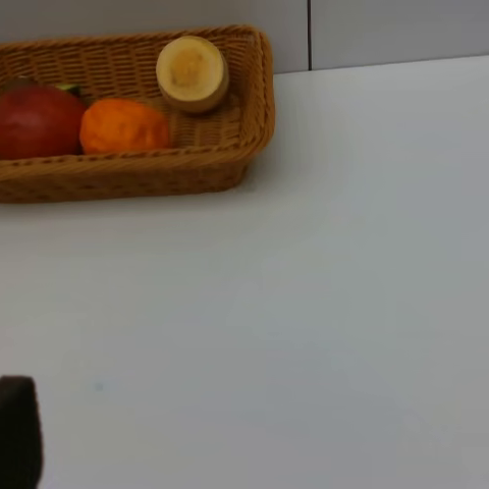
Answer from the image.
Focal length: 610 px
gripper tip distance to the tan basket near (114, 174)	0.402 meters
